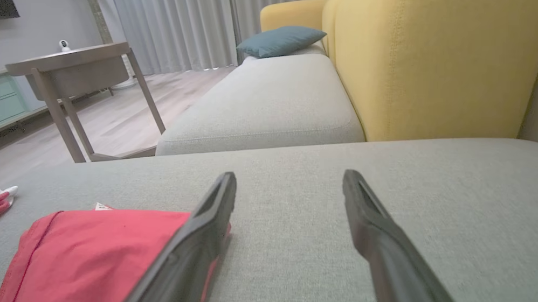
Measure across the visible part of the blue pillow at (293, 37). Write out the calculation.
Physical size ≈ 52.2 cm
Edges: (244, 52), (320, 30)
Apparent size = √((320 − 244)² + (52 − 30)²) = 79 px
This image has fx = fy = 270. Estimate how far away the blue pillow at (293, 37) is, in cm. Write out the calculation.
Distance from the camera = focal length × physical size ÷ apparent size = 270 × 52.2 ÷ 79 = 178.4 cm
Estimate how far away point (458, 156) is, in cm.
40.2
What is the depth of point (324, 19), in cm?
210.3
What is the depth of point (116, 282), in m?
0.22
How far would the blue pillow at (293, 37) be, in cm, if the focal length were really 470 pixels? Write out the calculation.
Distance from the camera = focal length × physical size ÷ apparent size = 470 × 52.2 ÷ 79 = 310.6 cm
